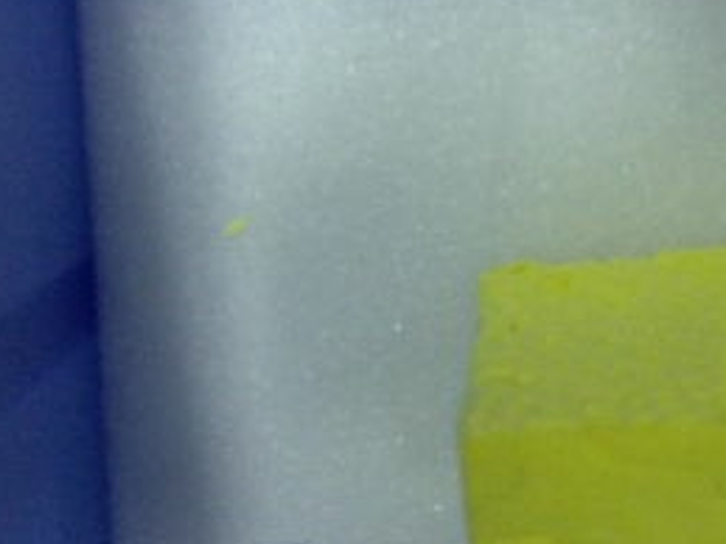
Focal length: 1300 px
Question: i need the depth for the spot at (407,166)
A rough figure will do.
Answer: It's about 18cm away.

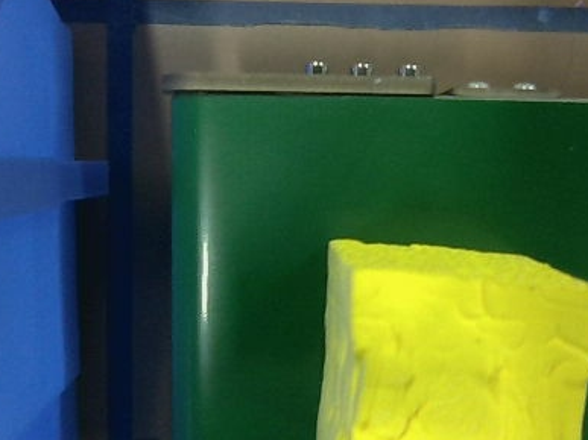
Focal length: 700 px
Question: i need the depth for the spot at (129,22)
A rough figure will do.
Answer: It's about 27cm away.

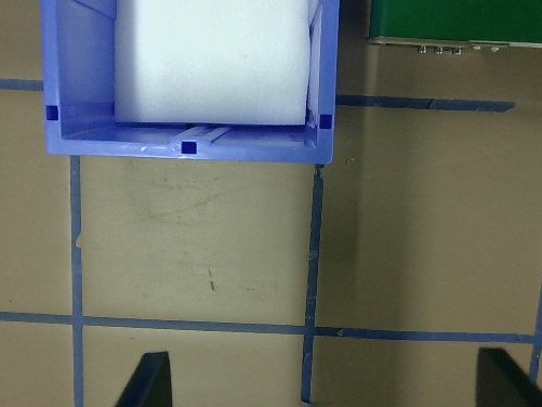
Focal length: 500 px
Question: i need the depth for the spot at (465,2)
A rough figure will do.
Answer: It's about 38cm away.

